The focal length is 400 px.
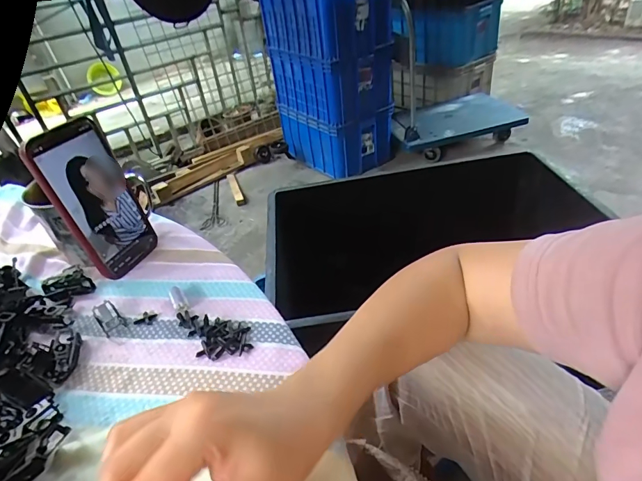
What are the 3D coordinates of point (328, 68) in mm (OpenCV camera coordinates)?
(37, -847, 1968)

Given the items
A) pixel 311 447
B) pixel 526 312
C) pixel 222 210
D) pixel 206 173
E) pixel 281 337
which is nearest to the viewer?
pixel 311 447

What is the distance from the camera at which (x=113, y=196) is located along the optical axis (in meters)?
0.432

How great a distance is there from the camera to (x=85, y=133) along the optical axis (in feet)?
1.307

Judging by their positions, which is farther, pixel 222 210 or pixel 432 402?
pixel 222 210

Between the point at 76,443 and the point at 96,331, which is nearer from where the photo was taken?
the point at 76,443

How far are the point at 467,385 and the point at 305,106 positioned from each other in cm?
207.2

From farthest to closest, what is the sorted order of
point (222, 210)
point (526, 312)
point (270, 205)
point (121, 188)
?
point (222, 210) > point (270, 205) > point (121, 188) > point (526, 312)

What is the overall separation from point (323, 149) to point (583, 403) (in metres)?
2.020

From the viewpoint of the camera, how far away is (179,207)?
232.9cm

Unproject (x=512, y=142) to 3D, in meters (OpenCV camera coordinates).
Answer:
(1.184, -0.603, 2.471)

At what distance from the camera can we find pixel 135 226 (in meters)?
0.459

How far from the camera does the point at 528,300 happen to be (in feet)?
0.908

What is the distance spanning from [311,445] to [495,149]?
2618 mm

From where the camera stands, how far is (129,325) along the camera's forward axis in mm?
380

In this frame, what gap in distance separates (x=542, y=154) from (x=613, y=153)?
1.173 feet

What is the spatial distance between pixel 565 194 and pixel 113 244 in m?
0.980

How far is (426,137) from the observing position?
2.263 m

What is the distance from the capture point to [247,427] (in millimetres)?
198

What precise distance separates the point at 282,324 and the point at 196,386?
88 millimetres

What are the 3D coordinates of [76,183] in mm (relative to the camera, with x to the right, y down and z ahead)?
(-240, -56, 393)

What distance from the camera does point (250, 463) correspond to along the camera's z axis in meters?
0.189

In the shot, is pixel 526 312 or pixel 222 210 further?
pixel 222 210
